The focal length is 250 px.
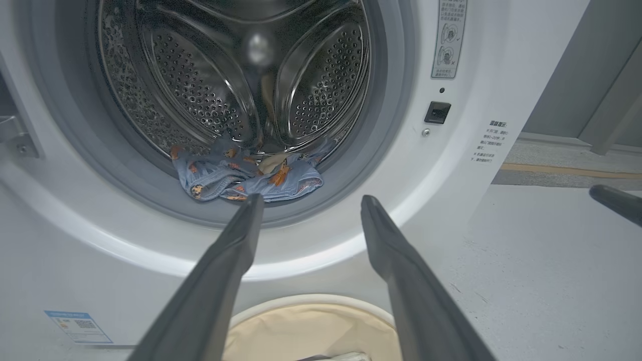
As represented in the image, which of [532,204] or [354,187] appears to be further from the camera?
[532,204]

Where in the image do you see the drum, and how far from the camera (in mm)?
[200, 75], 593 mm

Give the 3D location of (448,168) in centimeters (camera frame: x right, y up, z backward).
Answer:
(15.7, 3.0, -29.9)

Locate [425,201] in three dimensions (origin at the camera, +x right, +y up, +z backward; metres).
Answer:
(0.138, -0.011, -0.320)

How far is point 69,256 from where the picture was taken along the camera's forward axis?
30.8cm

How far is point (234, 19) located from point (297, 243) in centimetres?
51.2

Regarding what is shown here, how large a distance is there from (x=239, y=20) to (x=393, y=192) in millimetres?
512

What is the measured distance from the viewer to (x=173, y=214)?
0.312 meters

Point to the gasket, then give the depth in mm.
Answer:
(390, 125), 272 mm

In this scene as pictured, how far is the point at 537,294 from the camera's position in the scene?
0.741 meters

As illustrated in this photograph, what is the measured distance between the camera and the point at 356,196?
33.1 centimetres

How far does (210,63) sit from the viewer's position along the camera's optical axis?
579mm

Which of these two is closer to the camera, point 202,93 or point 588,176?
point 202,93

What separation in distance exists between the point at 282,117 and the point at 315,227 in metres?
0.390

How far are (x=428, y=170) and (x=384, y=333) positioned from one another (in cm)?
26.9

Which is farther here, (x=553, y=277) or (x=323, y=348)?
(x=553, y=277)

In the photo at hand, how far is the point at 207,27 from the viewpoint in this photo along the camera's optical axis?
0.536 metres

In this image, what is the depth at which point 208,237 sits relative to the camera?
1.122 ft

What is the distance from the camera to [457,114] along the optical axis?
0.275 metres
